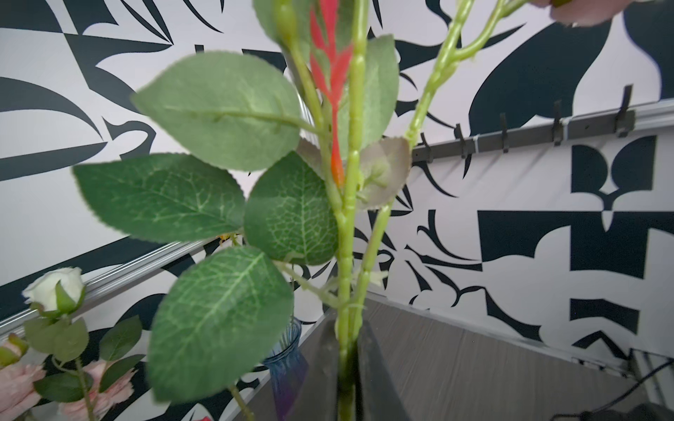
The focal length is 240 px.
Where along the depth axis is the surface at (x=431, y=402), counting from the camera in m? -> 0.490
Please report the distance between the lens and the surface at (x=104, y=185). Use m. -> 0.072
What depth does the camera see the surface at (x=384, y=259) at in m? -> 0.810
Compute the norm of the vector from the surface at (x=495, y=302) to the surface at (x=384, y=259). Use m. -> 0.329
